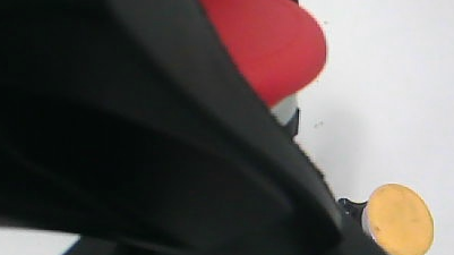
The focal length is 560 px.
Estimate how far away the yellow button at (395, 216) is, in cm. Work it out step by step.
True span: about 4.0 cm
Edge pixels: (372, 193), (427, 249)
Apparent span = sqrt((427 - 372)^2 + (249 - 193)^2) = 78 px
Depth = focal length * true span / apparent span = 560 * 4.0 / 78 = 28.7 cm
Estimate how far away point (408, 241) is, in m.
0.294
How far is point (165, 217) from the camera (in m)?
0.064
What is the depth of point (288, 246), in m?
0.083
